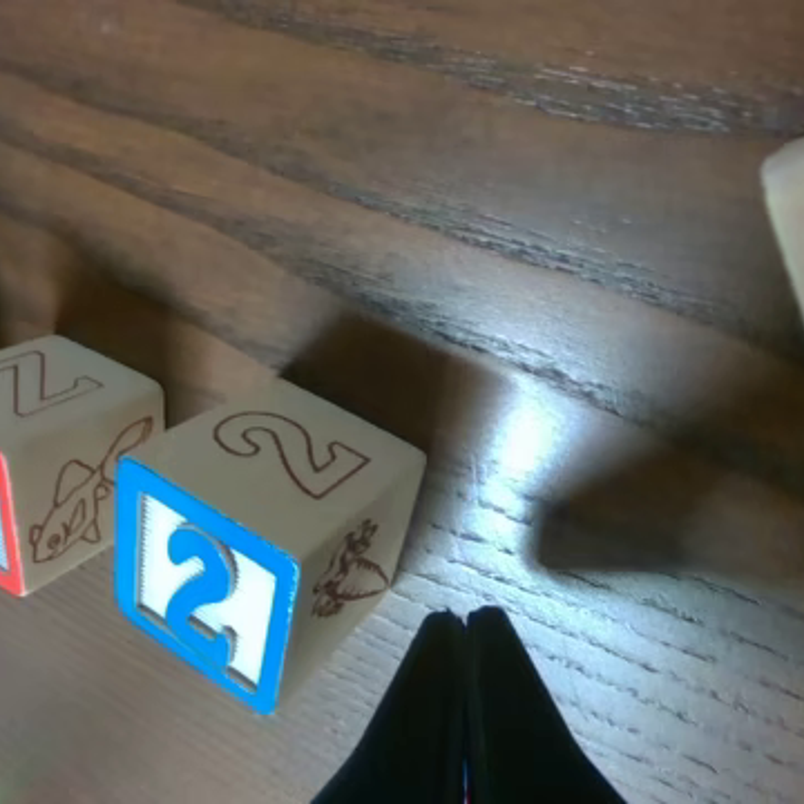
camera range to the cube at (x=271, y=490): 9 cm.
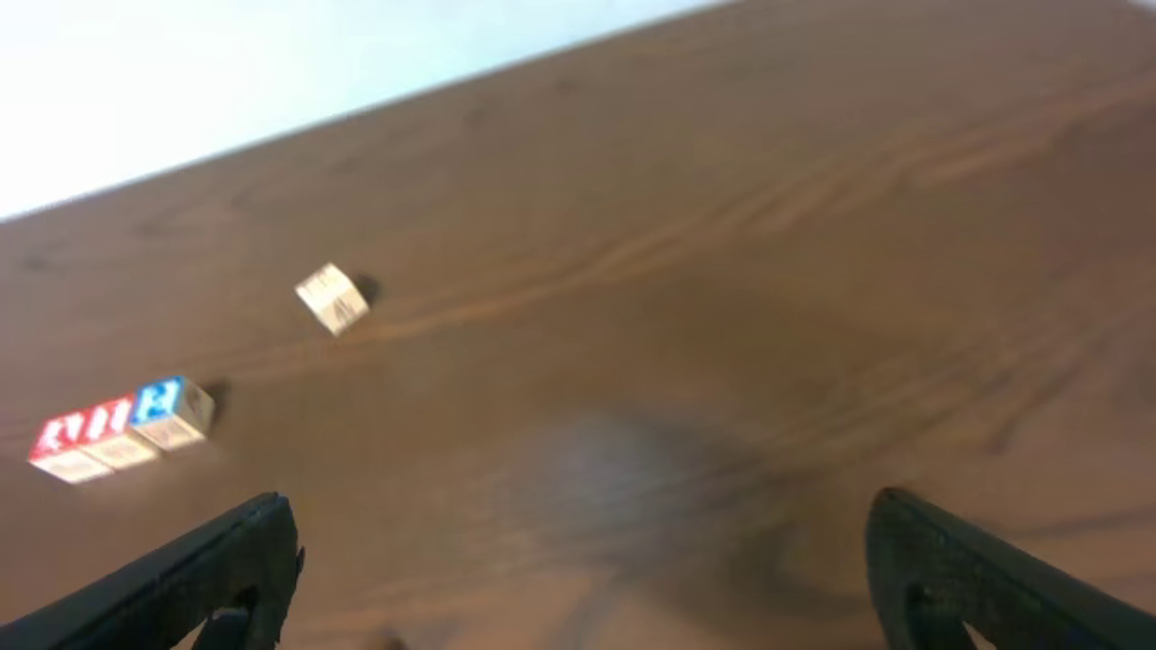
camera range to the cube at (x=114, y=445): 35 cm.
